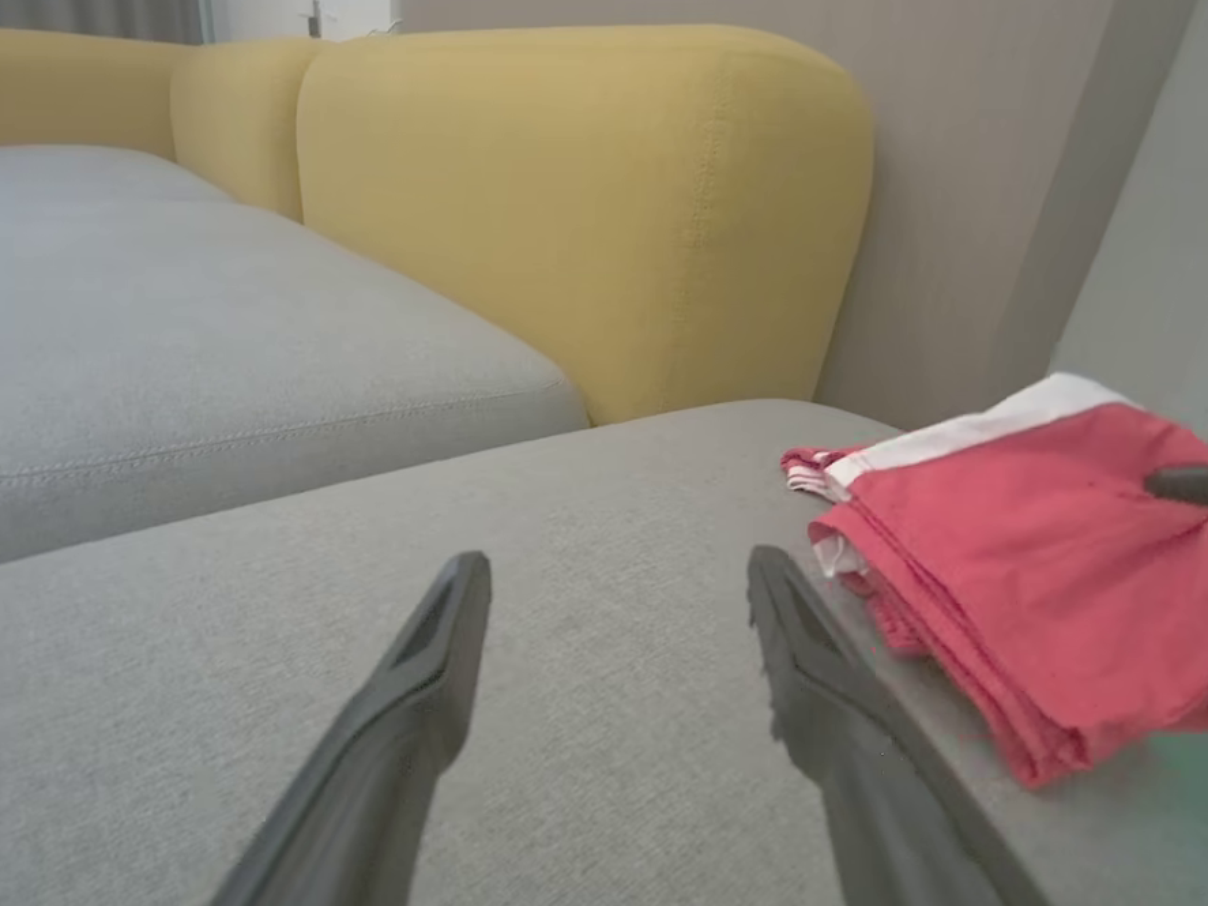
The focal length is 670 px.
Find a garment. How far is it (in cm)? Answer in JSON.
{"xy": [1120, 611], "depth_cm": 24.7}
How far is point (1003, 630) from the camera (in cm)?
25.0
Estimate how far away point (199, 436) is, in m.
0.497
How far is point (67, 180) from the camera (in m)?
1.373
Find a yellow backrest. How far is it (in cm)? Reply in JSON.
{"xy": [598, 175], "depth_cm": 69.6}
